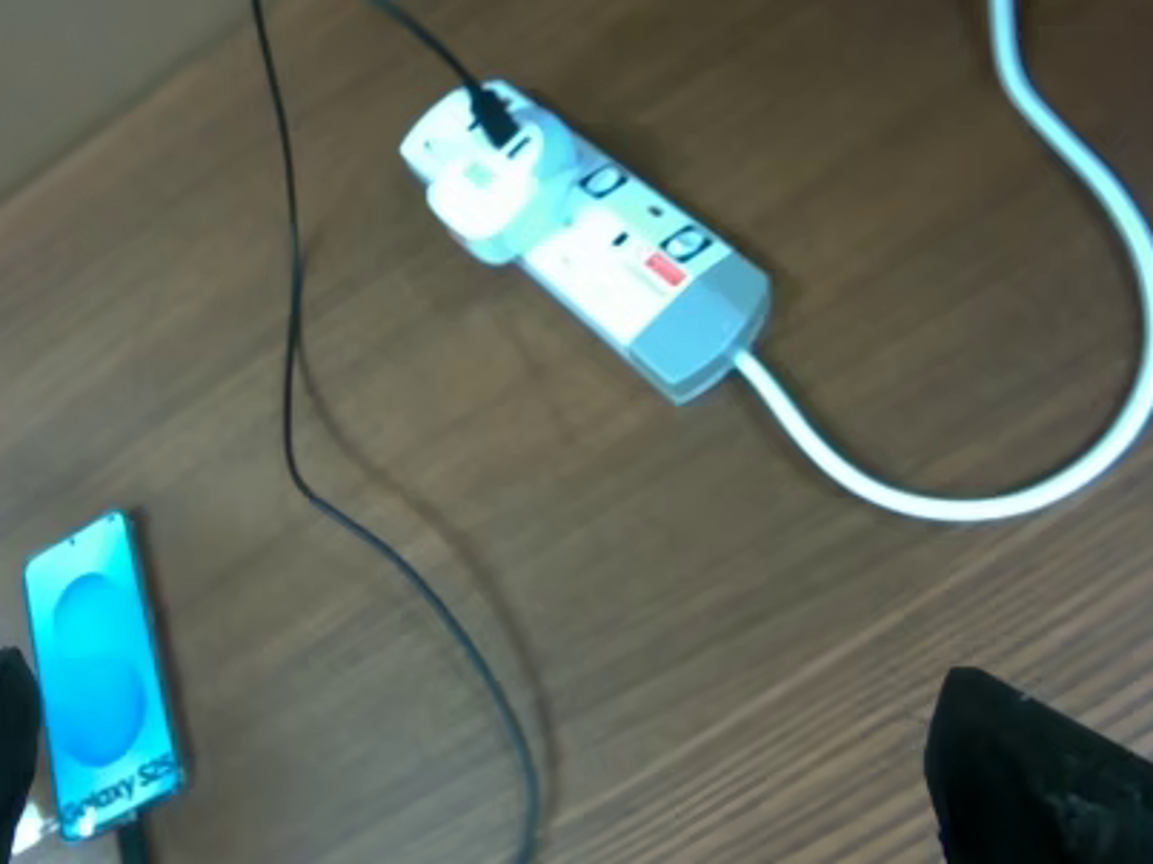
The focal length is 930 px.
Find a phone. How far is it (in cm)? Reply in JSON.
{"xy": [121, 771], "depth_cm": 42.3}
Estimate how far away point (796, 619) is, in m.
0.358
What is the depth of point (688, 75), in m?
0.472
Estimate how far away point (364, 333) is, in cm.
47.8
